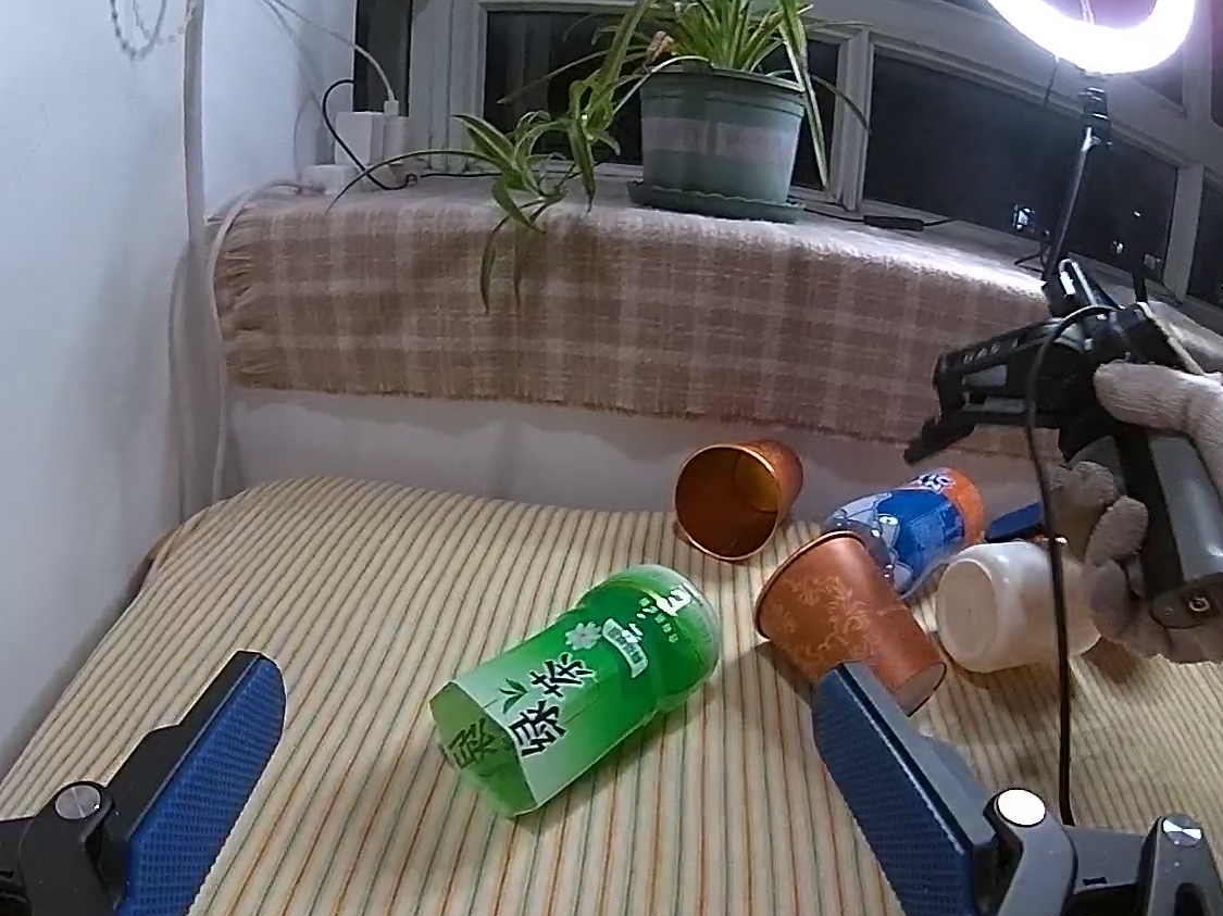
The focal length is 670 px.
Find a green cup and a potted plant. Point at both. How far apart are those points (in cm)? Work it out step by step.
Green cup: pixel (576, 687), depth: about 23.5 cm
Potted plant: pixel (718, 126), depth: about 44.0 cm
Offset in the image plane: about 36.0 cm
Depth offset = 44.0 - 23.5 = 20.5 cm
Distance = sqrt(offset in the image plane^2 + depth offset^2) = sqrt(36.0^2 + 20.5^2) = 41.4 cm
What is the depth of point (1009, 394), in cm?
24.3
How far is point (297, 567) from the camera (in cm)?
38.3
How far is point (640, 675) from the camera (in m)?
0.251
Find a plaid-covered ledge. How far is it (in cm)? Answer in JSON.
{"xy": [593, 302], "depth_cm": 41.9}
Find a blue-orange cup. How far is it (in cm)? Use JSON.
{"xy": [910, 525], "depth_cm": 32.9}
